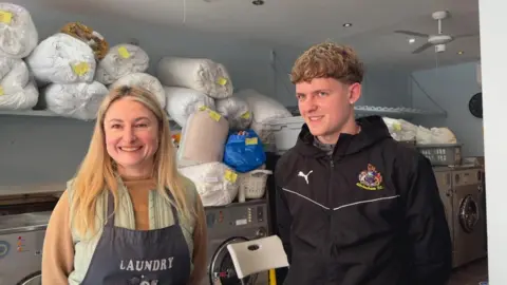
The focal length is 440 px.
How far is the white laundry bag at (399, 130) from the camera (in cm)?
478.9
